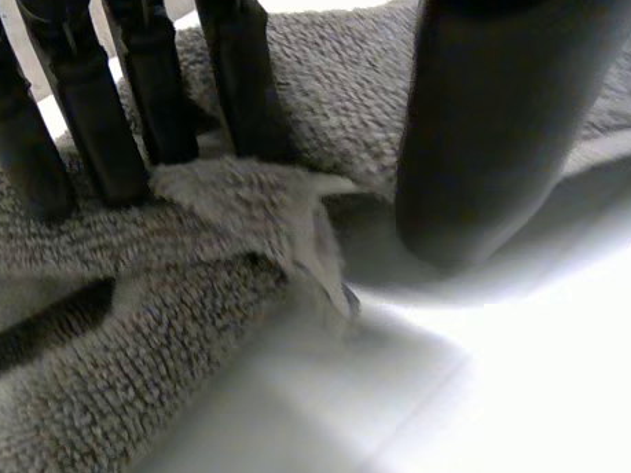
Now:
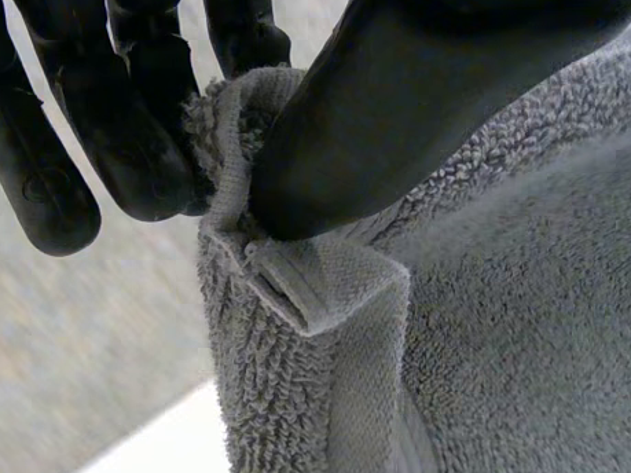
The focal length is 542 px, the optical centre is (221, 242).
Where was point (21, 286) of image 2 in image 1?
out of view
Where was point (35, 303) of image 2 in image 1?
out of view
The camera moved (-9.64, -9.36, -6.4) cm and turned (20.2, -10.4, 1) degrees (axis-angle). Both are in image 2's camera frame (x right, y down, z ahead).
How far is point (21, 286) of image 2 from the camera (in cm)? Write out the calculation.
Match in image 1: out of view, so can't triangulate
Estimated depth ≈ 59.3 cm
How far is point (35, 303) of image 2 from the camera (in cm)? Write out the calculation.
Match in image 1: out of view, so can't triangulate
Estimated depth ≈ 59.8 cm
